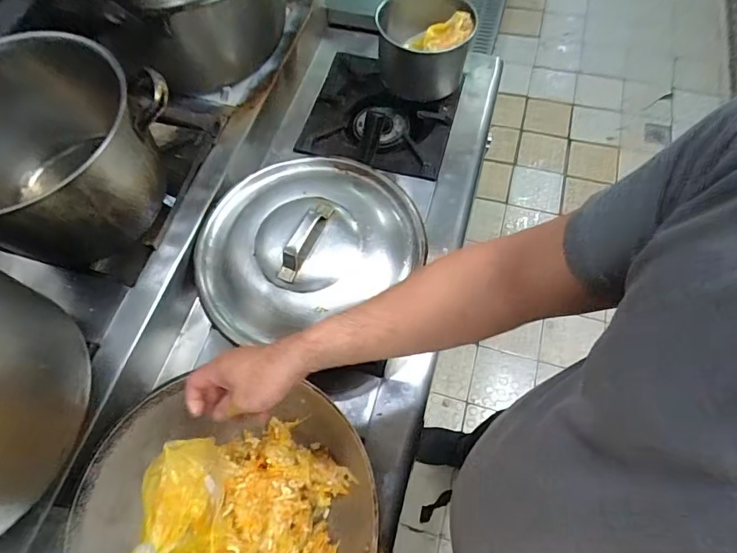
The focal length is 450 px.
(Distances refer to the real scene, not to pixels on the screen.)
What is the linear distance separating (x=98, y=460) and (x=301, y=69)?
38.33 inches

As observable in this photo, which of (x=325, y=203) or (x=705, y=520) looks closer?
(x=705, y=520)

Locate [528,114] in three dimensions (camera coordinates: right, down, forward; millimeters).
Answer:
(872, -884, 2473)

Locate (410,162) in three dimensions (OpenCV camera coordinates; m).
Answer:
(0.088, -0.242, 0.958)

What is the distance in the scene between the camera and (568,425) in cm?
33.4

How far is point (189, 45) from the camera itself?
836mm

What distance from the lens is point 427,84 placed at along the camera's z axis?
3.177 ft

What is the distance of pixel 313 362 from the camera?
48.4cm

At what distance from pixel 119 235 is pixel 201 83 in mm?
385

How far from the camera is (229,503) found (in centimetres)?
54.3

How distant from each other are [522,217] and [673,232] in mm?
1877

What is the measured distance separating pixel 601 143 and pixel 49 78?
8.147 ft

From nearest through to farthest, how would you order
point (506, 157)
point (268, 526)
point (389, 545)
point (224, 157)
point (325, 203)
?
1. point (268, 526)
2. point (389, 545)
3. point (325, 203)
4. point (224, 157)
5. point (506, 157)

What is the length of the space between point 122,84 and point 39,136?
0.205m

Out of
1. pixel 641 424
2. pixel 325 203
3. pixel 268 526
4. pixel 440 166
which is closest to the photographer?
pixel 641 424

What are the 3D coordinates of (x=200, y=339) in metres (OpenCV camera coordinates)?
(-0.308, 0.116, 0.809)

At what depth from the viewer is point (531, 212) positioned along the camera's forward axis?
2.074m

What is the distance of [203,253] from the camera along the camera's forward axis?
73.0cm

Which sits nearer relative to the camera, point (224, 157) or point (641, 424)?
point (641, 424)

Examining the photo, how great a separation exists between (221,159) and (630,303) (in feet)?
2.470

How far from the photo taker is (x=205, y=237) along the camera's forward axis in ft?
2.410

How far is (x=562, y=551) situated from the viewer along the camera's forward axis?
0.945 ft
